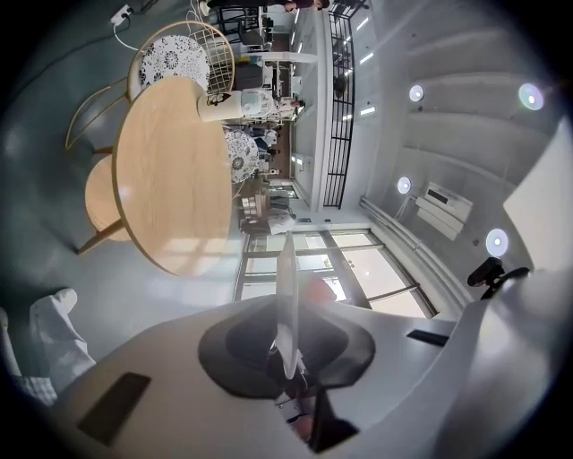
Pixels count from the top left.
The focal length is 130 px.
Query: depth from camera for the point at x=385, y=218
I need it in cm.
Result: About 374.4 cm.
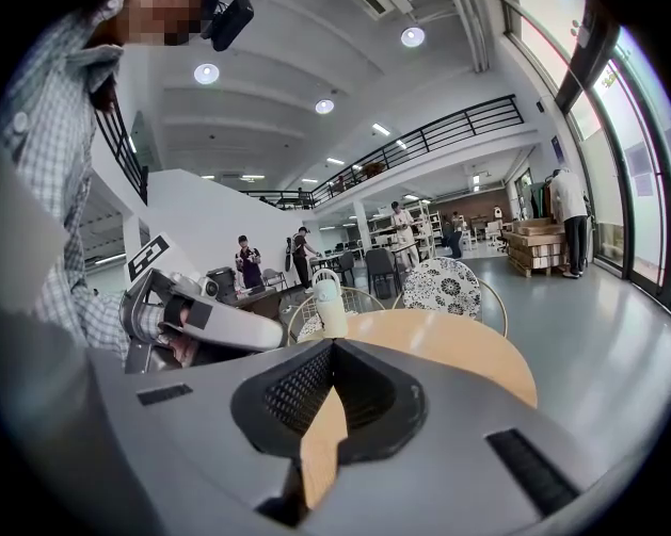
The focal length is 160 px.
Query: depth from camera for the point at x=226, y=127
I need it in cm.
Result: About 300.0 cm.
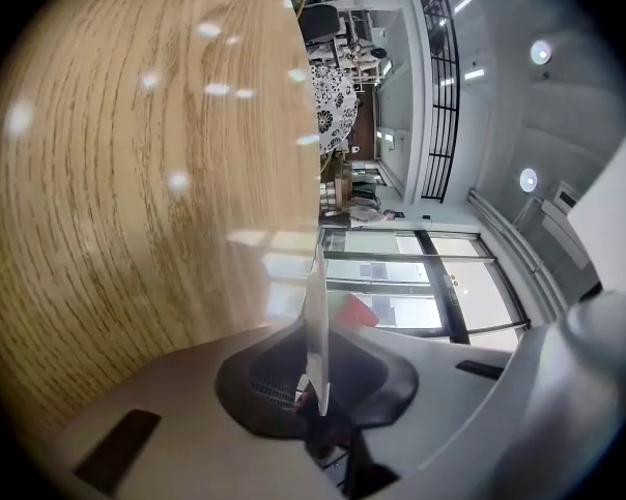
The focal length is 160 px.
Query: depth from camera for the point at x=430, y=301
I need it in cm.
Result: About 220.9 cm.
